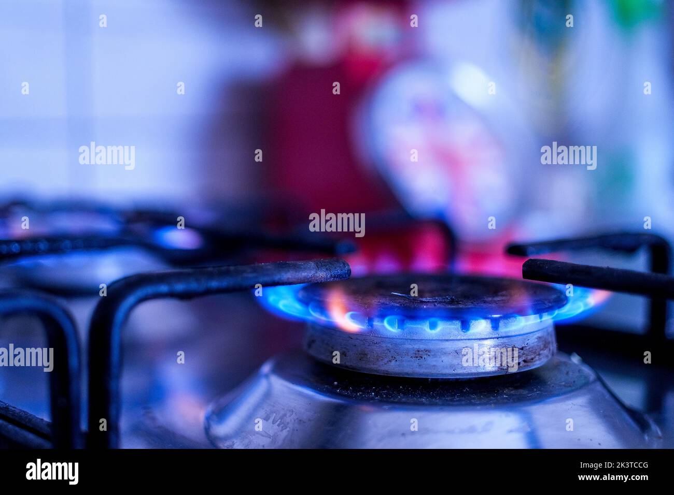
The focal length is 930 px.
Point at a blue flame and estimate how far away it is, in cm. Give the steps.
Pixel: (428, 327)
Edge pixels: (263, 306), (598, 306)
Apparent size = 598 − 263 = 335 px
Real size ≈ 8.9 cm
Distance from the camera = focal length × real size / apparent size = 930 × 8.9 / 335 = 24.7 cm
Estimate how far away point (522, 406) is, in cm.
23.5
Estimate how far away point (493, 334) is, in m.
0.24
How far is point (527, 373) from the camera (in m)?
0.26
